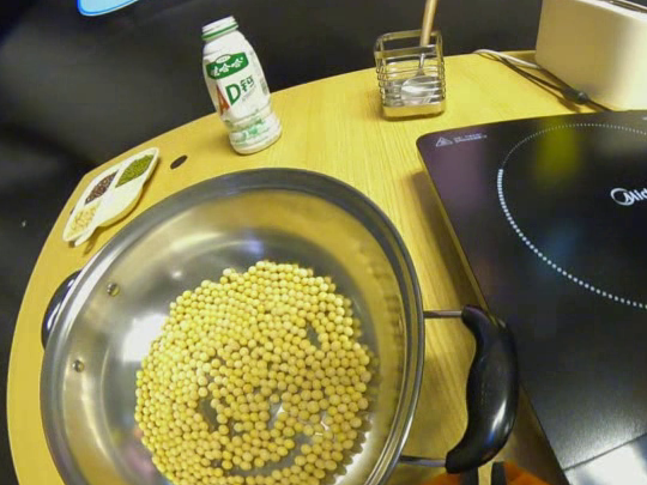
If I'm looking through this camera, how far away is the spot at [398, 262]? Measure in millimetres. No need to be exact.

Depth: 185 millimetres.

What distance is the small bottle located at [236, 85] from the camera at? Measure in millimetres. No need to be exact.

393 millimetres.

How far is the white toaster located at [614, 46] from me, looking through this camera? Measure in millimetres. No need to be exact.

Maybe 272 millimetres.

How far away does the spot at [567, 200] sit from the point where this was shot? Measure in millimetres. No need to be exact.

198 millimetres.

need distance the spot at [500, 186] to the white toaster located at [614, 46]
Measure in millimetres. No need to be exact.

I'd say 271 millimetres.

Depth estimate for the spot at [500, 186], please. Measure in millimetres. No need to be exact.

The spot at [500, 186] sits about 224 millimetres away.

Of the two, the spot at [543, 302] and the spot at [345, 365], which is closest to the camera?

Closer: the spot at [543, 302]

